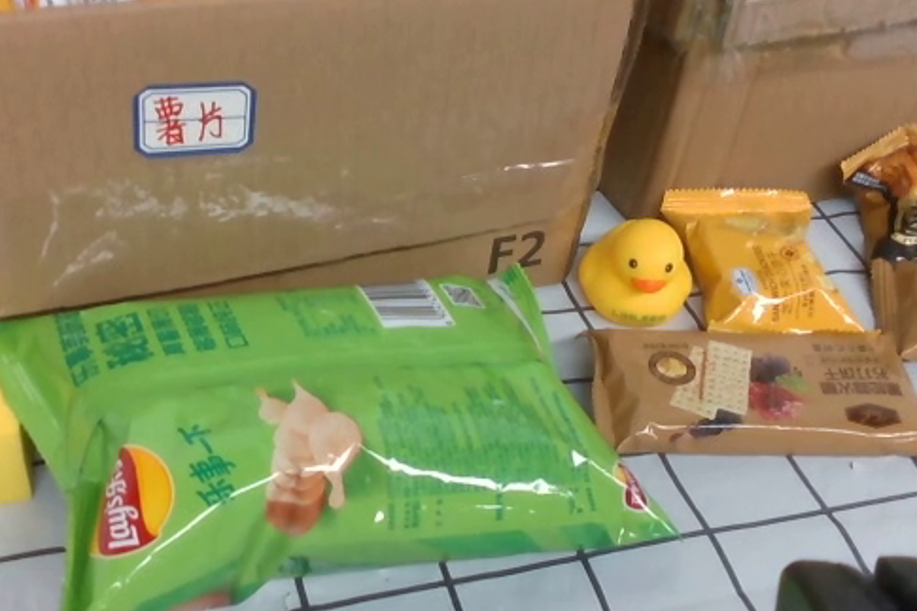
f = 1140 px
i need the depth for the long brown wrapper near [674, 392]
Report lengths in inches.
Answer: Around 17.4in.
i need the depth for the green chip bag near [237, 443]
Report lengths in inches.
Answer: Around 13.2in.
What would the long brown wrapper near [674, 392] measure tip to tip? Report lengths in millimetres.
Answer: 127mm.
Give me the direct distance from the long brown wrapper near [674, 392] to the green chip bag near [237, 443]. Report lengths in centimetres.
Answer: 18.5cm
